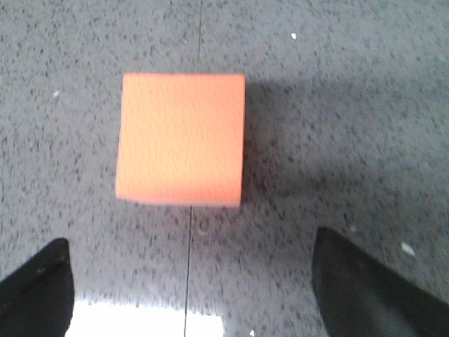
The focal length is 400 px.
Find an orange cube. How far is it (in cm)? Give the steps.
Pixel: (181, 139)
Opposite edges: (120, 136), (242, 140)
Size in pixels = √((242 - 120)² + (140 - 136)²) = 122 px
True size ≈ 6.0 cm
Depth = focal length · true size / size in pixels = 400 · 6.0 / 122 = 19.7 cm
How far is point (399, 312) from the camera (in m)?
0.073
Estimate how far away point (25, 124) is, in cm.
27.1
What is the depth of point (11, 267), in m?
0.253
